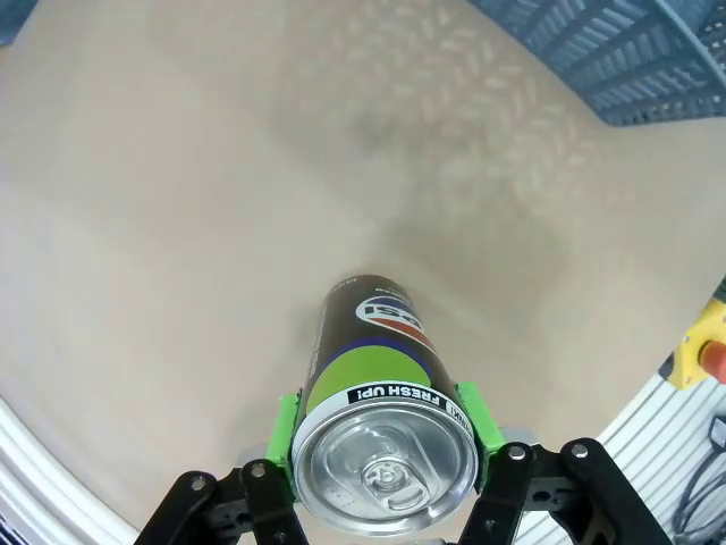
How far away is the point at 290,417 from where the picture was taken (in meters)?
0.13

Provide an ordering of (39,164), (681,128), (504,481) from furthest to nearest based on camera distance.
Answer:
(39,164), (681,128), (504,481)

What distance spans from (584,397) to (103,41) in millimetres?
436

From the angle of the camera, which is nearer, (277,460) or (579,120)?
(277,460)

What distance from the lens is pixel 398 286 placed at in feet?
0.77

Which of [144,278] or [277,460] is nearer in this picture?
[277,460]

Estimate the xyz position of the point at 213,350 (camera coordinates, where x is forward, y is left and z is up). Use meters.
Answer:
(0.261, 0.106, -0.038)

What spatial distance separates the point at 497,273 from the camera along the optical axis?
0.787 feet

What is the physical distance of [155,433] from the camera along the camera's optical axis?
0.28 meters

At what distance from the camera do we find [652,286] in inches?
9.27

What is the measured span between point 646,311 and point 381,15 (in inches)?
10.21

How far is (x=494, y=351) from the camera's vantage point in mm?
251

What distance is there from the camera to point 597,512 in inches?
3.09

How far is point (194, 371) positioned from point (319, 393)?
0.19 metres

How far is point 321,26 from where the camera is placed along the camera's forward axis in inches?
8.38

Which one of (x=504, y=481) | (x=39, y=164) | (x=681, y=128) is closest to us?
(x=504, y=481)

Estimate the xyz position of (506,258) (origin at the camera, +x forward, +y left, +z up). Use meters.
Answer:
(0.238, -0.082, 0.021)

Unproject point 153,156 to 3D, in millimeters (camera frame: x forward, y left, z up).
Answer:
(235, 144, 91)

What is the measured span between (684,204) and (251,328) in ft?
1.01

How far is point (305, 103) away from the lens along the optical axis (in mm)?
224

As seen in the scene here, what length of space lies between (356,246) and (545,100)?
14.8 centimetres

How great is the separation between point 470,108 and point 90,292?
0.958ft

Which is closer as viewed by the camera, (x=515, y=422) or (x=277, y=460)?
(x=277, y=460)
